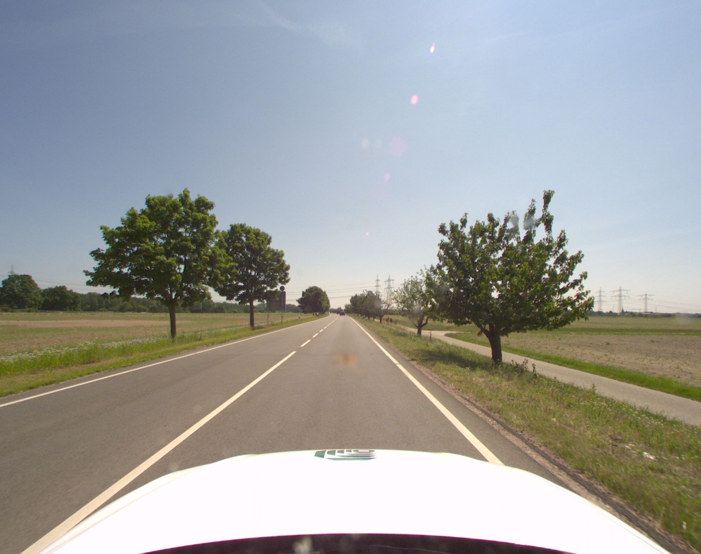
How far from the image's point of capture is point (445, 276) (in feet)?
41.0

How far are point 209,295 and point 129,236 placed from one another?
634 cm

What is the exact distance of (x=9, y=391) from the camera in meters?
6.85

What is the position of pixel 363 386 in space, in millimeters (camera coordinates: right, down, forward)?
(263, 2229, 7434)

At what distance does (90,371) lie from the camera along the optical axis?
9249 millimetres

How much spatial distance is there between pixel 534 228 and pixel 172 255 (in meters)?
18.0

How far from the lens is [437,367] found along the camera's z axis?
32.3ft

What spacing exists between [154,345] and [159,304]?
546 centimetres

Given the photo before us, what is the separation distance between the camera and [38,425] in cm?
472

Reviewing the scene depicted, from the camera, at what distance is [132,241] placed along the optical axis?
19225 mm

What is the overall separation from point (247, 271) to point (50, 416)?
32.1 metres

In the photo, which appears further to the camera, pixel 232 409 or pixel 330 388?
pixel 330 388

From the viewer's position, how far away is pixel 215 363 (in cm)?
1081

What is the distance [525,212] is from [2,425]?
554 inches

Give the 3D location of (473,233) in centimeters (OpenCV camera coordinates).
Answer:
(449, -154, 1387)

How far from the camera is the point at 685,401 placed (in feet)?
37.0

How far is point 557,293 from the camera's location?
1227 centimetres

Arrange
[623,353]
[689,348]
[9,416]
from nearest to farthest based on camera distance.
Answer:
[9,416], [623,353], [689,348]

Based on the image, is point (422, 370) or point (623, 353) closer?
point (422, 370)

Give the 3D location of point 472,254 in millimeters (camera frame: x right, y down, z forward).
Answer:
(4422, -756, 13654)

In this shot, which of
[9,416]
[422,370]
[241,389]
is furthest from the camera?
[422,370]

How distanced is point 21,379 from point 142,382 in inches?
126

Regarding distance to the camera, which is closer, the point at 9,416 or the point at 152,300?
the point at 9,416
